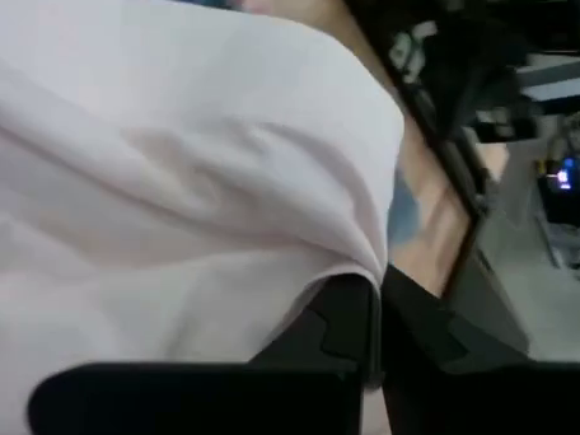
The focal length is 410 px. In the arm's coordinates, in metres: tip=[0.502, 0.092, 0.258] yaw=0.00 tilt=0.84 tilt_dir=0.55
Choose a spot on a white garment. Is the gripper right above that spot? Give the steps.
White garment: at (342, 265)
Spot straight below the gripper: (85, 249)
Error right in the image: about -0.012 m, after correcting for the viewing angle (in raw pixels, the point is right of the landing spot)
Error up in the image: about 0.006 m, after correcting for the viewing angle (in raw pixels, the point is below the landing spot)
Image right, in the arm's axes = (cos(yaw), sin(yaw)) = (cos(0.00), sin(0.00)) = (1.000, 0.000)
Image up, in the arm's axes = (-sin(yaw), cos(yaw)) = (0.000, 1.000)
Move = error right * image right + error up * image up = -0.012 * (1.000, 0.000) + 0.006 * (0.000, 1.000) = (-0.012, 0.006) m
Target = tip + move = (0.502, 0.092) + (-0.012, 0.006) = (0.490, 0.098) m
Distance to move = sqrt((-0.012)^2 + 0.006^2) = 0.013 m
Lined up (within 0.02 m)? 0.013 < 0.02, so yes
